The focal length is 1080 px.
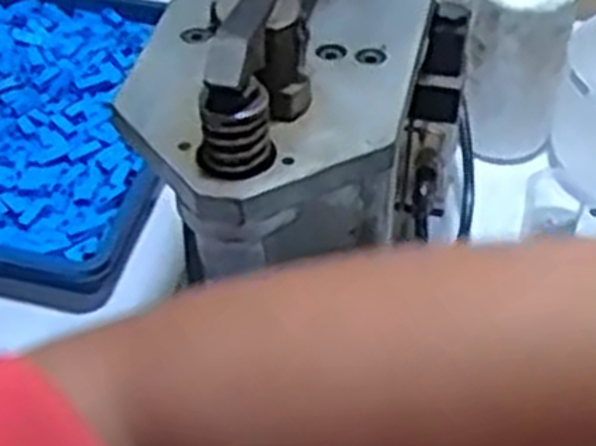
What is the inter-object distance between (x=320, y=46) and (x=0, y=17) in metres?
0.444

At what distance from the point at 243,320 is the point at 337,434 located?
0.040 meters

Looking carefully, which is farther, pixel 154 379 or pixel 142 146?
pixel 142 146

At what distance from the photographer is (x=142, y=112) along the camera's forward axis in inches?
19.89

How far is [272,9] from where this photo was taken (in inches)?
18.61

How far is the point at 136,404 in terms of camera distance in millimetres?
282

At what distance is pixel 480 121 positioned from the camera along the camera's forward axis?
0.773m

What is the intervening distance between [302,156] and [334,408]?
0.228m

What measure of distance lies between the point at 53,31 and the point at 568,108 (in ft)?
1.358

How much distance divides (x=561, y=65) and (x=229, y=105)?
38.2 cm

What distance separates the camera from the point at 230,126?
456mm

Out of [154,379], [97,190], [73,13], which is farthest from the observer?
[73,13]

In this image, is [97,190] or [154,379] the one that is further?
[97,190]

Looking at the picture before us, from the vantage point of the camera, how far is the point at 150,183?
2.480 ft

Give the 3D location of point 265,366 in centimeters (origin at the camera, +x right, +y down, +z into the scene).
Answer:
(-0.8, 3.6, 26.9)

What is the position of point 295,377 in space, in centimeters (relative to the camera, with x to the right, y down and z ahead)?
(-0.1, 3.8, 26.5)

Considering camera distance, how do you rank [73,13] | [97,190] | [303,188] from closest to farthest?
[303,188]
[97,190]
[73,13]

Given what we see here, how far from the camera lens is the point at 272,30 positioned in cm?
46.8

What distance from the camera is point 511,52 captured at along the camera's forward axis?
29.64 inches

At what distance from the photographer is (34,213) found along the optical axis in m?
0.749

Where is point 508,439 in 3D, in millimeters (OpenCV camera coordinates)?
(48, 49, 244)

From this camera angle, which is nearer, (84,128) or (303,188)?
(303,188)

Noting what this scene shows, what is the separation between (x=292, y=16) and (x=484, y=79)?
12.40 inches
